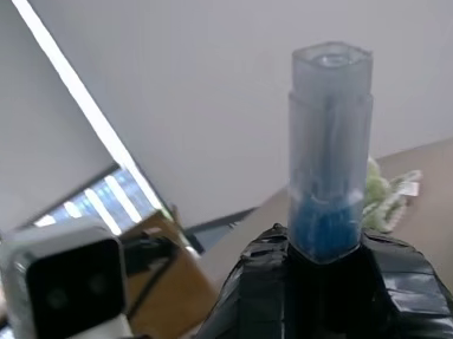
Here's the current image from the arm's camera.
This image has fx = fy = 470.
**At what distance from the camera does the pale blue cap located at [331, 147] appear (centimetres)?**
Roughly 7.0 cm.

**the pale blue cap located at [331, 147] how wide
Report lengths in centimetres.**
Probably around 1.2 cm.

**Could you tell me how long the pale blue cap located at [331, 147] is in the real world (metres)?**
Maybe 0.034 m.

